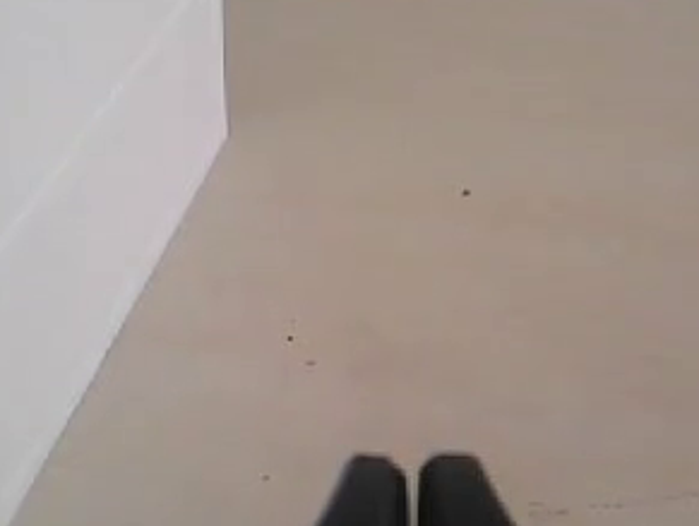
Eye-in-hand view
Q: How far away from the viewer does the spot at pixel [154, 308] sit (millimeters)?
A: The depth is 381 millimeters.
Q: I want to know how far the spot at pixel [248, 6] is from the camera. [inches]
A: Approximately 22.9 inches.
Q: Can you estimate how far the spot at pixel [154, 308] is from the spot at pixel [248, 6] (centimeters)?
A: roughly 24.4 centimeters
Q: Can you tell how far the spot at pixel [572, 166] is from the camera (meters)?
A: Maybe 0.456 meters.
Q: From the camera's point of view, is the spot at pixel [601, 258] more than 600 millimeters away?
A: no
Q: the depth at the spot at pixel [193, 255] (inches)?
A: Close to 16.1 inches.
